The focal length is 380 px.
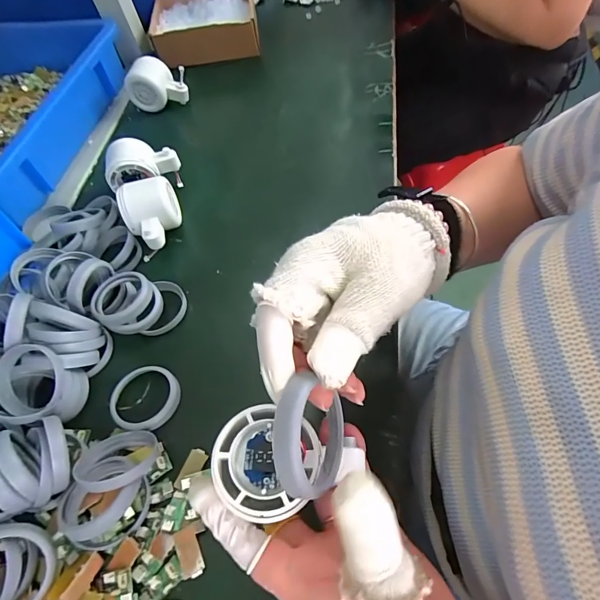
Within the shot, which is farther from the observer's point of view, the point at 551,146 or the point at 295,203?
the point at 295,203

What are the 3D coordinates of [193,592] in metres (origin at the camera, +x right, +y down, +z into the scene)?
(-0.074, 0.204, 0.265)

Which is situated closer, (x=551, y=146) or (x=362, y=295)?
(x=362, y=295)

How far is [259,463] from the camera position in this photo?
0.655ft

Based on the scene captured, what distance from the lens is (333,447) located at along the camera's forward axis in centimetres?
20.7

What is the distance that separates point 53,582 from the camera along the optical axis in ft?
0.887

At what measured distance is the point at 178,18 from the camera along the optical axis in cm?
66.2

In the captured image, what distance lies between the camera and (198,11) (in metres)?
0.675

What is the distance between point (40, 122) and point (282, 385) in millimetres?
501

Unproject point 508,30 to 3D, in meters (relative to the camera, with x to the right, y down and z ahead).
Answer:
(0.372, -0.482, 0.672)

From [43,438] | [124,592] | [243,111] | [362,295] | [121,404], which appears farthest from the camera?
[243,111]

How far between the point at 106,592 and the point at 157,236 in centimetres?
30.9

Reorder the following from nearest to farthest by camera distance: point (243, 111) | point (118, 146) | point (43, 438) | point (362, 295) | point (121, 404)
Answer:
point (362, 295) → point (43, 438) → point (121, 404) → point (118, 146) → point (243, 111)

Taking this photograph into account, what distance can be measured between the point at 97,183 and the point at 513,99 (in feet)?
2.565

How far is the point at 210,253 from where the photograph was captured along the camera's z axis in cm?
45.8

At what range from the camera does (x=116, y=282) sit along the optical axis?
0.390 metres

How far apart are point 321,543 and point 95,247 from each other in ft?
1.305

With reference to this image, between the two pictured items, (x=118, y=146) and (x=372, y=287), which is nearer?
(x=372, y=287)

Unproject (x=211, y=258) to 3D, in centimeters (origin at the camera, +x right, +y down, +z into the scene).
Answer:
(-10.5, -4.9, 45.7)

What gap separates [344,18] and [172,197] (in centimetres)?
52.7

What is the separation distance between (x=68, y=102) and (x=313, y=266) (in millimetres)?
517

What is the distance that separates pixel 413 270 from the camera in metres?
0.208

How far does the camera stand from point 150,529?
287mm
